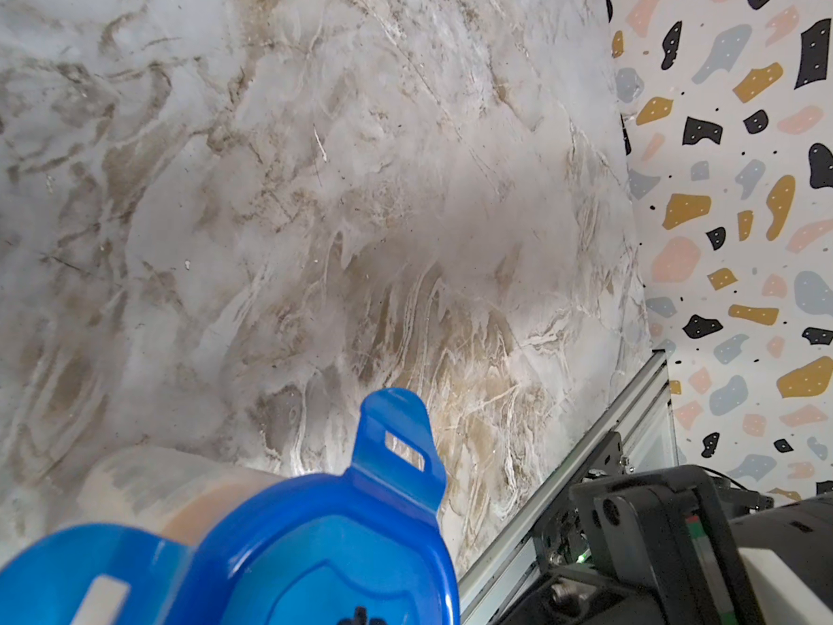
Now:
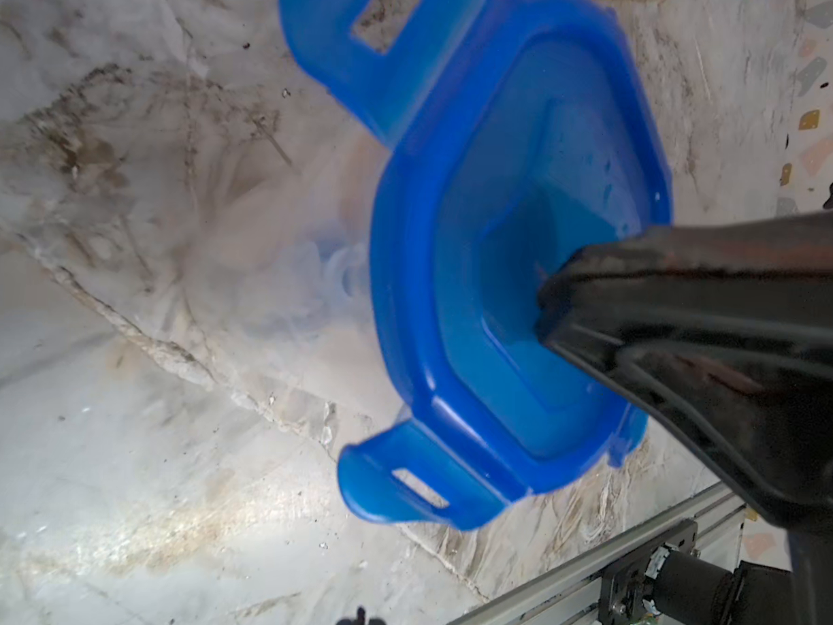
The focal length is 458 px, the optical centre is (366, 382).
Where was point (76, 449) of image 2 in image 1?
out of view
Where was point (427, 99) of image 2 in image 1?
moved
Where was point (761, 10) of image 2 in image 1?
out of view
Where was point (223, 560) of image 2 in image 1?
out of view
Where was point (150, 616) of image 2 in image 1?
out of view
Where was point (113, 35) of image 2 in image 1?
out of view
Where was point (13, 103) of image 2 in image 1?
out of view
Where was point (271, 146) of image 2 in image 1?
out of view
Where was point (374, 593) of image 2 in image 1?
out of view
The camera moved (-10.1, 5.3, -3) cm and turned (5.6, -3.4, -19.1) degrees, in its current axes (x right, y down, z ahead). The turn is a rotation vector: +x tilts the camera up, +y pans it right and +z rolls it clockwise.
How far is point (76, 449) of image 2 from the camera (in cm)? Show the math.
In image 1: out of view, so can't triangulate
Depth ≈ 17.1 cm
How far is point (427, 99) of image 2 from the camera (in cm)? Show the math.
In image 1: it moved, so can't triangulate
Depth ≈ 7.1 cm
